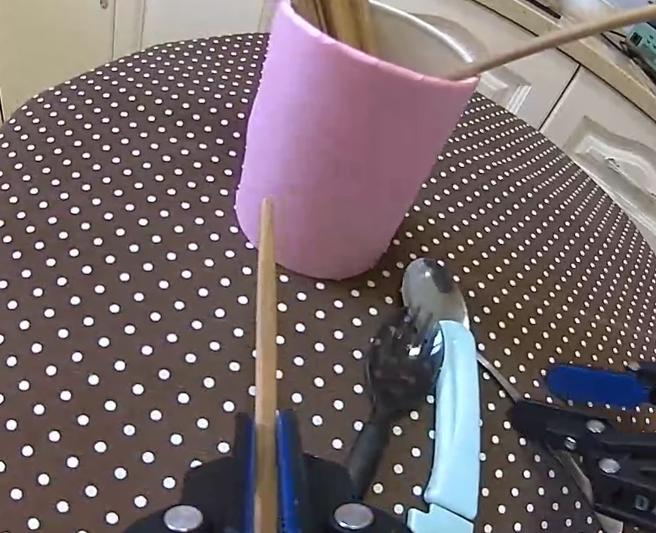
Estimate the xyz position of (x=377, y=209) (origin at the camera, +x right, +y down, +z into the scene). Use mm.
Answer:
(20, -23, 189)

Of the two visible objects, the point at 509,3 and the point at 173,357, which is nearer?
the point at 173,357

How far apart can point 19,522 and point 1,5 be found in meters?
1.161

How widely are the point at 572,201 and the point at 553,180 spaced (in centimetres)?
2.6

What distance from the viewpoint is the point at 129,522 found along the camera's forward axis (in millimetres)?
125

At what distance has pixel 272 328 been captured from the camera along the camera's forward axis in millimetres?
141

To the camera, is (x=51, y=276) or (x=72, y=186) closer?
(x=51, y=276)

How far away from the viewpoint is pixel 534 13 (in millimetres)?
573

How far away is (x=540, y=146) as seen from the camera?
41.5cm

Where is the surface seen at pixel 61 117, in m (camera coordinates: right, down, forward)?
(-0.155, -0.094, 0.235)

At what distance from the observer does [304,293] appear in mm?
210

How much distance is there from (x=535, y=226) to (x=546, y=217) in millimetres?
25

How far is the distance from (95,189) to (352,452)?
0.564 feet

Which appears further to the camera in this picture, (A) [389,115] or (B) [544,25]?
(B) [544,25]

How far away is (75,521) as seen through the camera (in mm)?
118

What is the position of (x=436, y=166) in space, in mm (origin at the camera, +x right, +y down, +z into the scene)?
(77, -70, 315)

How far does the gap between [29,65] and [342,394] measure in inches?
44.79

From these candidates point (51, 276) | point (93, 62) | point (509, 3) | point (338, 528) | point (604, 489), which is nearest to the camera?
point (338, 528)

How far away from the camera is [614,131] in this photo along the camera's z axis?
652 millimetres

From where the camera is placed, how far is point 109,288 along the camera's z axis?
7.02 inches

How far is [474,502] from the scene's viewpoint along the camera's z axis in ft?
0.533

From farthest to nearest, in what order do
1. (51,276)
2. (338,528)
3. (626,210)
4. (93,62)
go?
(93,62) > (626,210) > (51,276) > (338,528)

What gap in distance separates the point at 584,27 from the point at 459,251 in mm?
156
